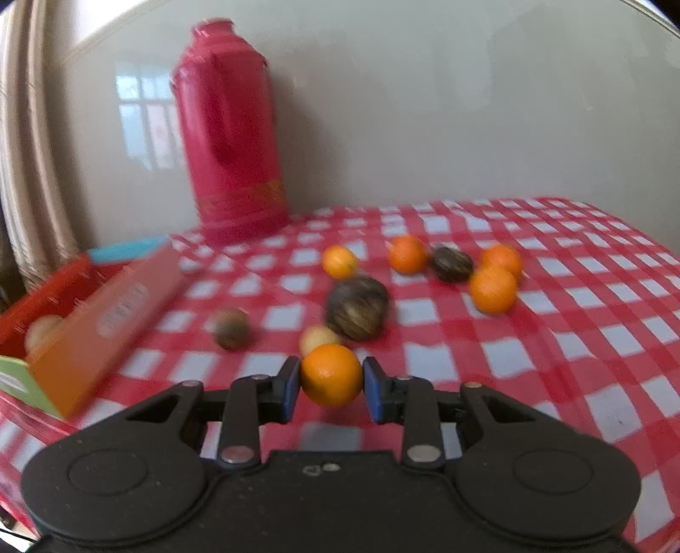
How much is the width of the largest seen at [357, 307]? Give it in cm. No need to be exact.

4 centimeters

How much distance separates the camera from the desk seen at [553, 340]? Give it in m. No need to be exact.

0.17 meters

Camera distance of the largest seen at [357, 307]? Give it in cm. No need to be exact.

21 centimeters

